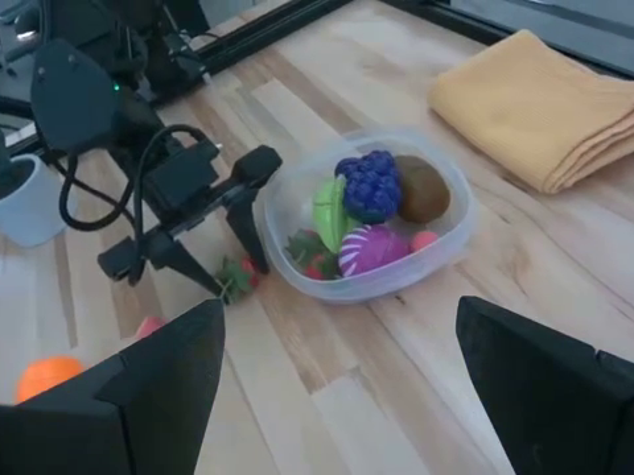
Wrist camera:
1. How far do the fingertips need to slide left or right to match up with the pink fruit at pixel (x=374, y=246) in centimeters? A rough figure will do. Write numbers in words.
Four centimetres right.
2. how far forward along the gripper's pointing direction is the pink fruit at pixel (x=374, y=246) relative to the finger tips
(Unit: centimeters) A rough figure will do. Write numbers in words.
Twenty-one centimetres.
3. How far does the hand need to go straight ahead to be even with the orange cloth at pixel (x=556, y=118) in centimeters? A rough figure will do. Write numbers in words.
Thirty-one centimetres.
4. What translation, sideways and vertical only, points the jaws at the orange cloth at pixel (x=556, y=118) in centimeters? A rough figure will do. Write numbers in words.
Twenty-two centimetres right / two centimetres up.
